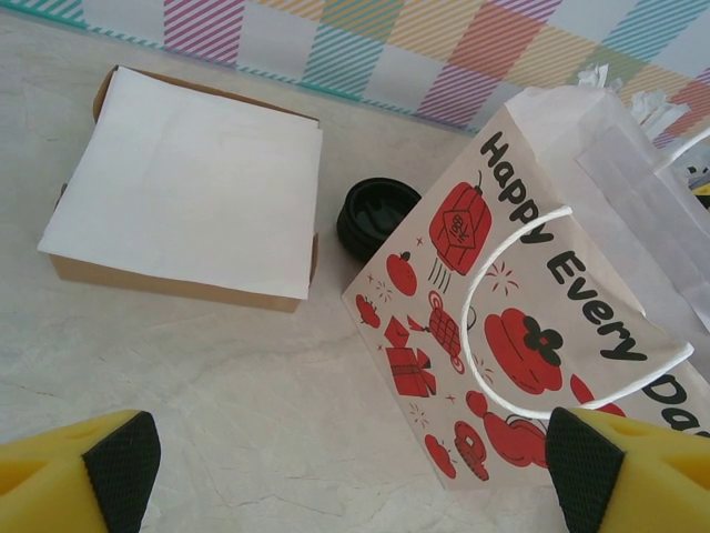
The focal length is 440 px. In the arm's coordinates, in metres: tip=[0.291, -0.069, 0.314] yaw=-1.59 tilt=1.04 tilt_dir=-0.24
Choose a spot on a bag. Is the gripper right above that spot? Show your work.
Bag: pixel (496, 319)
Going straight down, the gripper lands at: (213, 502)
Error right in the picture ≈ 0.138 m
Error up in the picture ≈ 0.094 m
Picture right, in the arm's axes = (cos(yaw), sin(yaw)) = (cos(-1.59), sin(-1.59)) = (-0.019, -1.000)
Picture up, in the arm's axes = (-sin(yaw), cos(yaw)) = (1.000, -0.019)
Move = error right × picture right + error up × picture up = 0.138 × (-0.019, -1.000) + 0.094 × (1.000, -0.019) = (0.091, -0.140) m
Goal = tip + move = (0.291, -0.069) + (0.091, -0.140) = (0.382, -0.209) m
Distance to move = √(0.091² + (-0.140)²) = 0.167 m
Lined up (within 0.02 m)? 0.167 ≥ 0.02, so no
